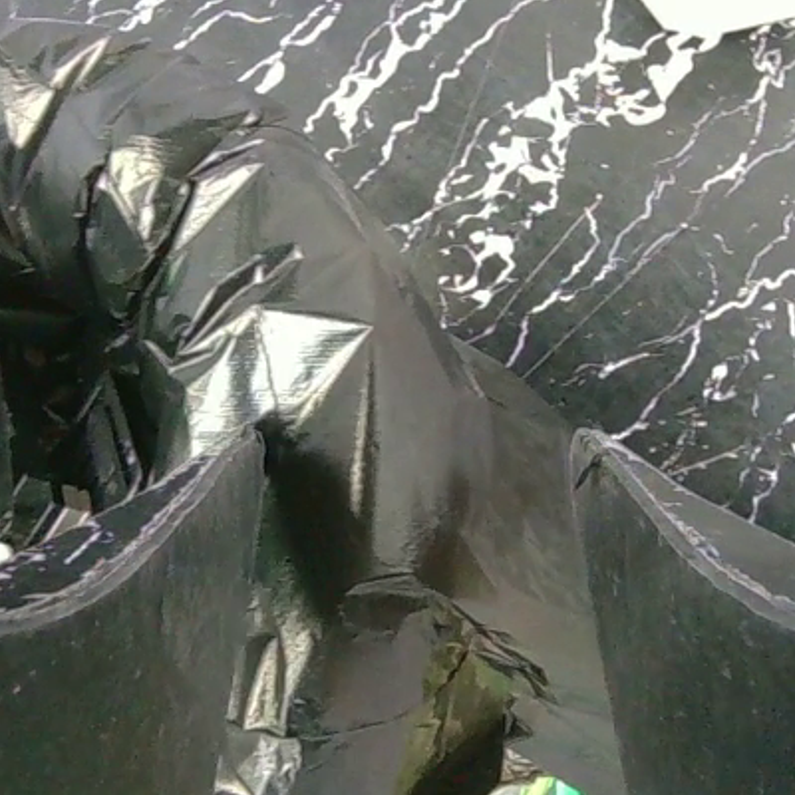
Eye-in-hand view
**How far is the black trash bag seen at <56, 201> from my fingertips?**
10.7cm

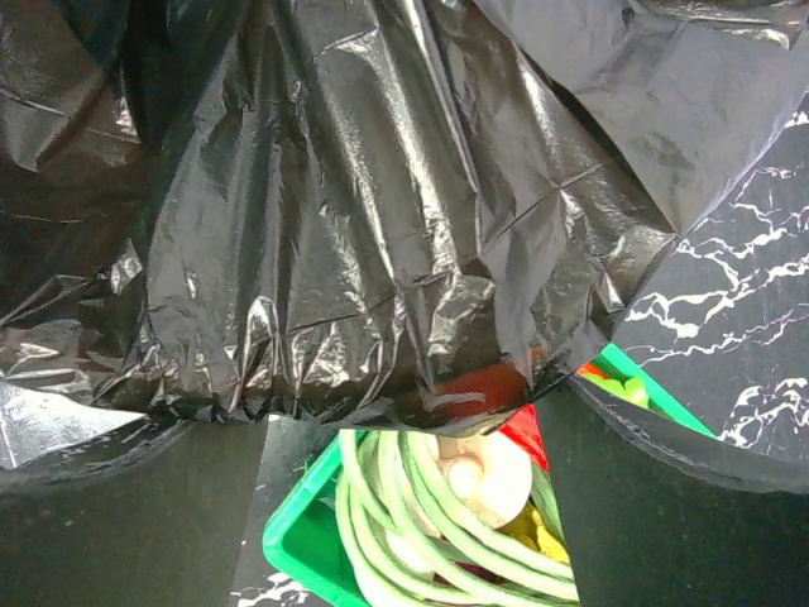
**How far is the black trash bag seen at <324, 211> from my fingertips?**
6.3cm

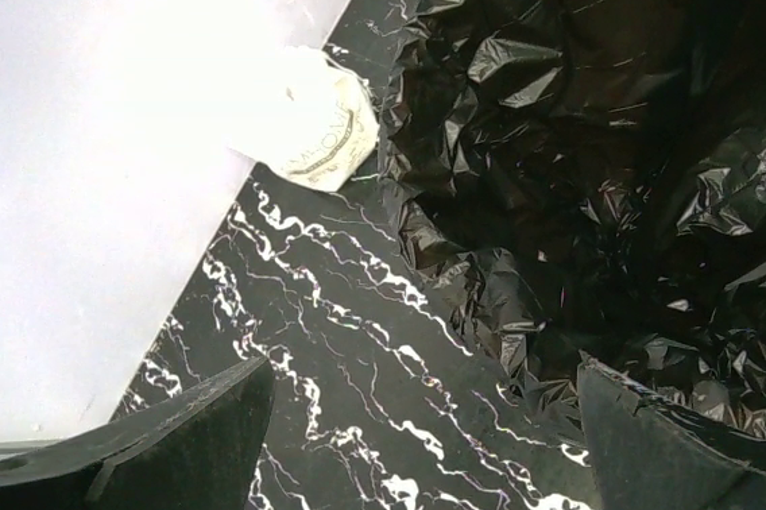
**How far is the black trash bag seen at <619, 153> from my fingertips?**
27.6cm

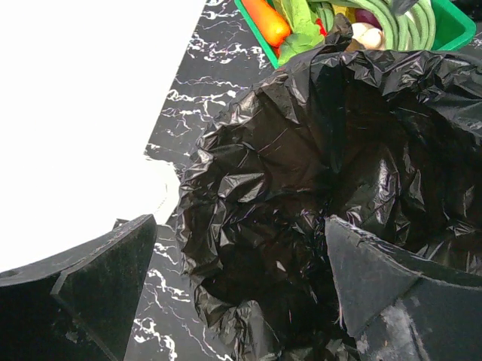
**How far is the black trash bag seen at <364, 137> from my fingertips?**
23.7cm

